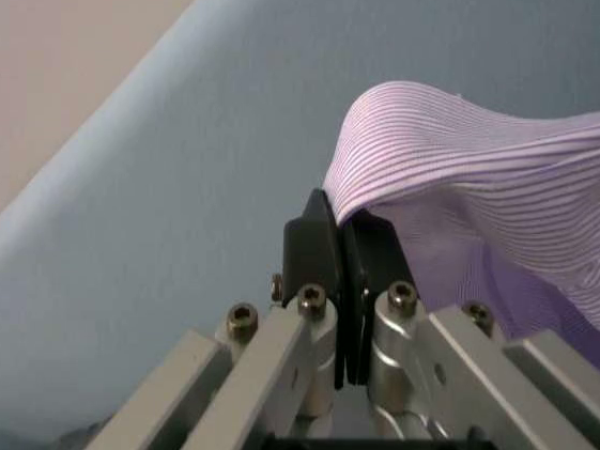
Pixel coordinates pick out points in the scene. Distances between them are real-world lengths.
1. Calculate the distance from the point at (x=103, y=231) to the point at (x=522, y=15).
~24 in
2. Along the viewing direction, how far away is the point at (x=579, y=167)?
~5 in
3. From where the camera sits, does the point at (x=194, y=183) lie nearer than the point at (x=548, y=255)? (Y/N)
N
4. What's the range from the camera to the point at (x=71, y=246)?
~22 in
